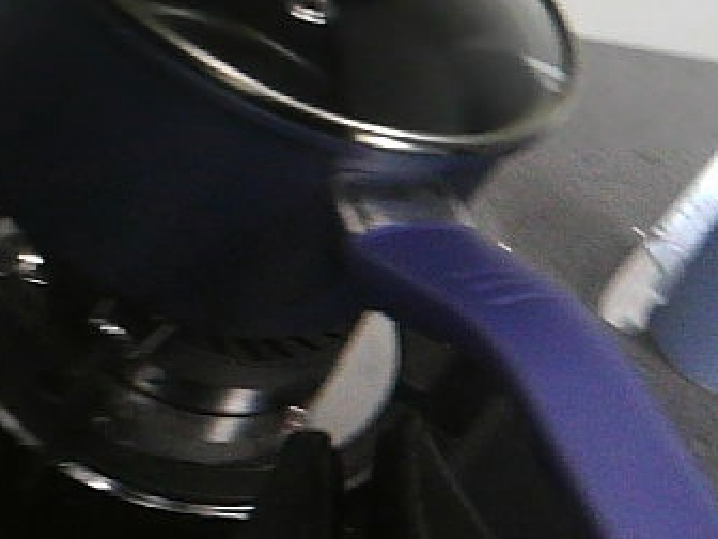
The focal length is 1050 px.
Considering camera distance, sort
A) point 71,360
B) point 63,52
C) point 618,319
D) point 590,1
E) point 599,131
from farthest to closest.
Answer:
1. point 590,1
2. point 599,131
3. point 618,319
4. point 71,360
5. point 63,52

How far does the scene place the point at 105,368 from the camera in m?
0.328

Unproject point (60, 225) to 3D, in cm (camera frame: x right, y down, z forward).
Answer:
(-7.6, -1.1, 26.9)

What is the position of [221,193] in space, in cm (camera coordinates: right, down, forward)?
(-3.2, -1.8, 24.6)

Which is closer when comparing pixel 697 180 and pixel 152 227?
pixel 152 227

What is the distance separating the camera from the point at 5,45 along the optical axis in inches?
10.18

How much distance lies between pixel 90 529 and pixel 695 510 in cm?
19.4

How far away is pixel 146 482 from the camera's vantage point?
0.321m

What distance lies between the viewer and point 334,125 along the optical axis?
233 mm

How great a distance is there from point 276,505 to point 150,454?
0.793 ft

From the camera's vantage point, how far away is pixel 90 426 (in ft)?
1.063

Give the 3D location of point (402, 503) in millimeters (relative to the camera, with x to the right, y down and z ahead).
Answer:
(4, 21, 98)

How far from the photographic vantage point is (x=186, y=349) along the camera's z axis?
0.319 m

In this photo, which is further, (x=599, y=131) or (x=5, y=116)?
(x=599, y=131)

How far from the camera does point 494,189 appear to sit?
1.822 feet

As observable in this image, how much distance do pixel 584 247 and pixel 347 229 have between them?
1.087 ft

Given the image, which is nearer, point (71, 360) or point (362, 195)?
point (362, 195)

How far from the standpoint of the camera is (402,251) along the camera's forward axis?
0.746 feet

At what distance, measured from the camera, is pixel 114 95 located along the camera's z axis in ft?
0.779

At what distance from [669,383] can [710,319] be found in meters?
0.036

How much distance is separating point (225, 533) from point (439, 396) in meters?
0.113

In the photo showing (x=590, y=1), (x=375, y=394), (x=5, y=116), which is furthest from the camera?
(x=590, y=1)

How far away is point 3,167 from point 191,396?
0.097 metres
